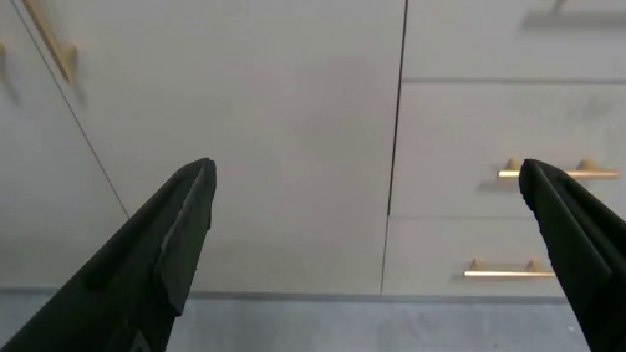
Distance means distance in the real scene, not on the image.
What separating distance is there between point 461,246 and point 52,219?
63.7 cm

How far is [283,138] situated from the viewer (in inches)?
19.28

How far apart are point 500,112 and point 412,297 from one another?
46.9cm

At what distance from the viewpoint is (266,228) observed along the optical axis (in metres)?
0.611

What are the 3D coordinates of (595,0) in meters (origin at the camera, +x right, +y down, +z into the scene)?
(0.257, -0.160, 0.351)

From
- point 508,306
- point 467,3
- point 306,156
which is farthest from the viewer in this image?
point 508,306

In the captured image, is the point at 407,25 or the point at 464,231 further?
the point at 464,231

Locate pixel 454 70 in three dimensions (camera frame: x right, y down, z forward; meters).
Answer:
(0.146, -0.109, 0.409)

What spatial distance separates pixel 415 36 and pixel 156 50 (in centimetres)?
26.1

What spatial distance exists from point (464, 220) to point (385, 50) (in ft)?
0.944

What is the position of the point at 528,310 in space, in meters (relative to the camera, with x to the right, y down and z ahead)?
(0.410, 0.256, 0.743)

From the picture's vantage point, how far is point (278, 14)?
15.24 inches

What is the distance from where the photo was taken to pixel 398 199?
0.543 metres

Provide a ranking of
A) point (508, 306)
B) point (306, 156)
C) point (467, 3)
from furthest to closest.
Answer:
point (508, 306), point (306, 156), point (467, 3)

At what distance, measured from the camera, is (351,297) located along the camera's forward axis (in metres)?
0.804

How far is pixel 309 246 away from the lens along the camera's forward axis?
634 millimetres

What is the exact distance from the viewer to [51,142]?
0.537m

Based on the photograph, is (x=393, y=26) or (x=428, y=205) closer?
(x=393, y=26)

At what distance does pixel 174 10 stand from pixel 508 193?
44.6 cm

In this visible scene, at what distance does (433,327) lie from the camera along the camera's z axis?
2.452ft

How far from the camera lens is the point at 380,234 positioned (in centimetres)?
59.7

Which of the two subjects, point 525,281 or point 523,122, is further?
point 525,281

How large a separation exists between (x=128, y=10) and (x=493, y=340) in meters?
0.756
